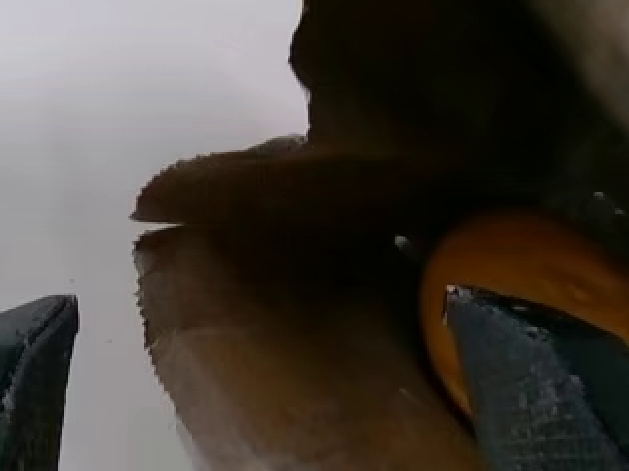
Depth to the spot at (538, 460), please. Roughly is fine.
~8 cm
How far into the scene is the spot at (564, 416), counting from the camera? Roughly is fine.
~8 cm
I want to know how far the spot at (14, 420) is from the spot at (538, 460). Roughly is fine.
~5 cm
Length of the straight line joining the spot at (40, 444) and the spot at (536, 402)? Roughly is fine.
~5 cm
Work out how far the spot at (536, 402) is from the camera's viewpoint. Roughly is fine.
~8 cm
